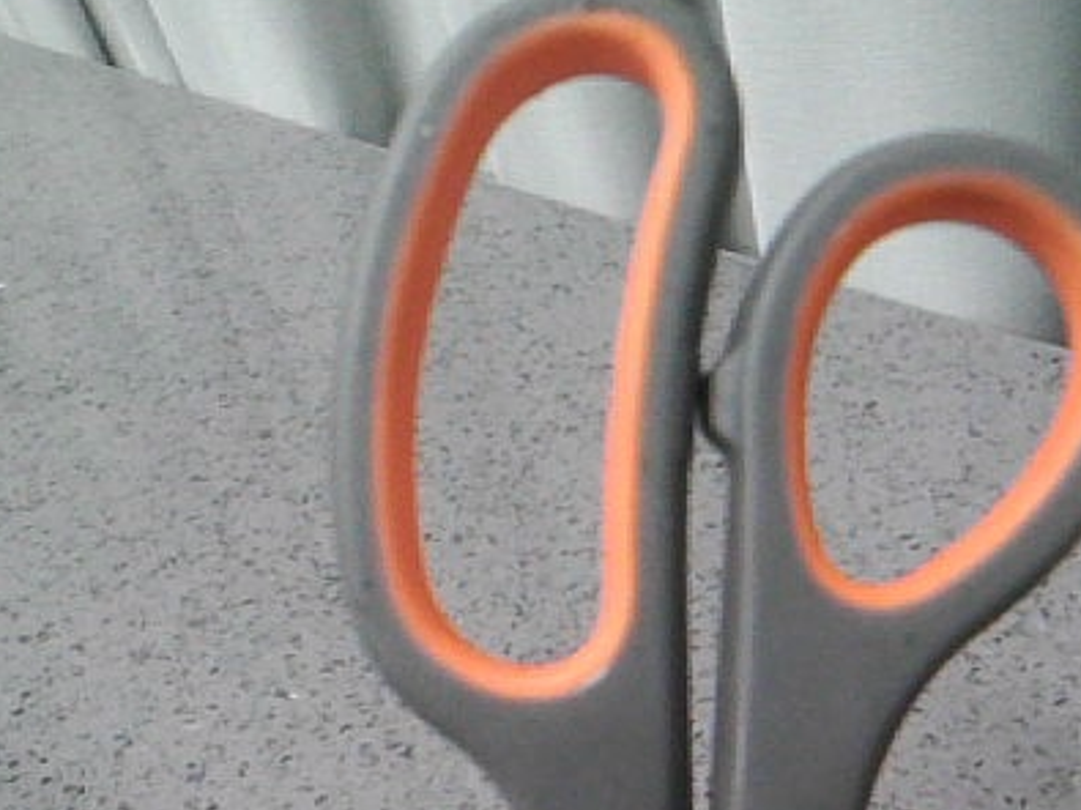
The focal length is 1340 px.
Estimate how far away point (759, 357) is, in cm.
10.2
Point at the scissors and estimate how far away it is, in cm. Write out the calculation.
Location: (830, 652)
Endpoints: (343, 389), (924, 683)
Span in pixels = sqrt((924 - 343)**2 + (683 - 389)**2) = 651 px
Real span ~ 5.1 cm
Distance = focal length * real span / span in pixels = 1340 * 5.1 / 651 = 10.5 cm
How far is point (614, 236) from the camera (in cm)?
44.4
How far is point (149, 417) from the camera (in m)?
0.399
